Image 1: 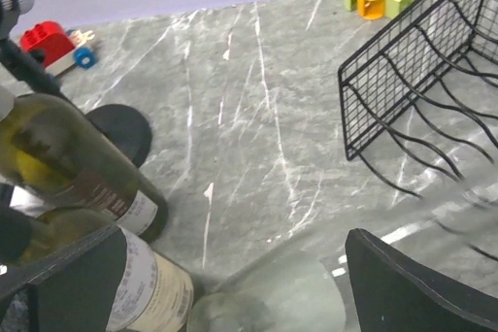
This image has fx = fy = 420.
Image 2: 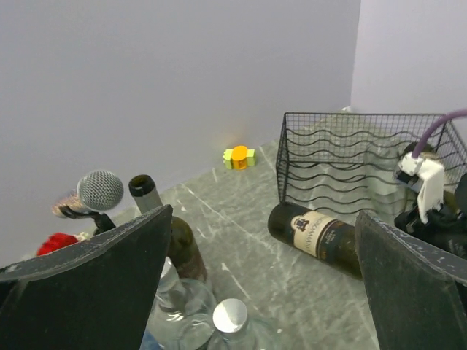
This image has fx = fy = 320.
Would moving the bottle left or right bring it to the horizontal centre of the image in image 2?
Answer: Left.
